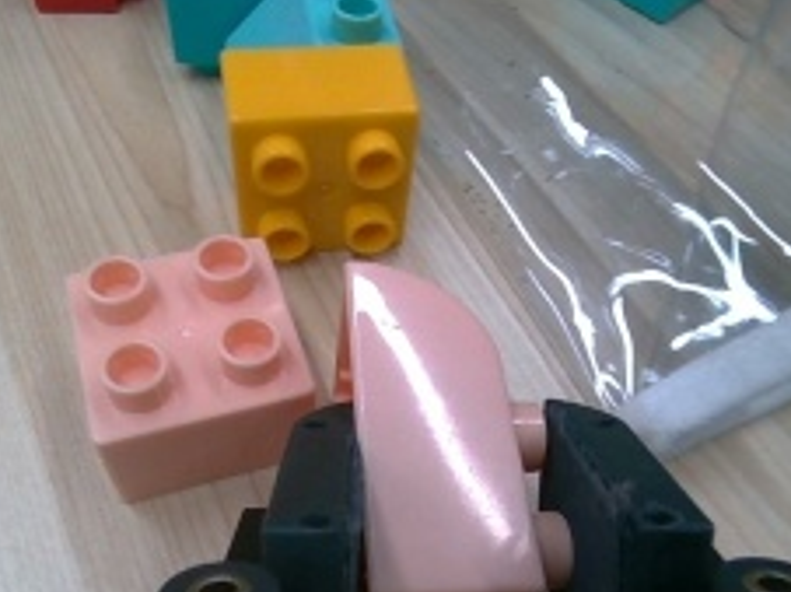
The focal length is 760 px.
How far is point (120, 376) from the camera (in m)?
0.11
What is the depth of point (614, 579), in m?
0.07
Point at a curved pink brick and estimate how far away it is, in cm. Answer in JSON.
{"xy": [439, 464], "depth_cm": 8.6}
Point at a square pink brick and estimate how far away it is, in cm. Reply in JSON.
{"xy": [183, 359], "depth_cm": 11.2}
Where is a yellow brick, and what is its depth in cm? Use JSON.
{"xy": [327, 148], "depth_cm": 12.8}
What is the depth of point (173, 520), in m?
0.12
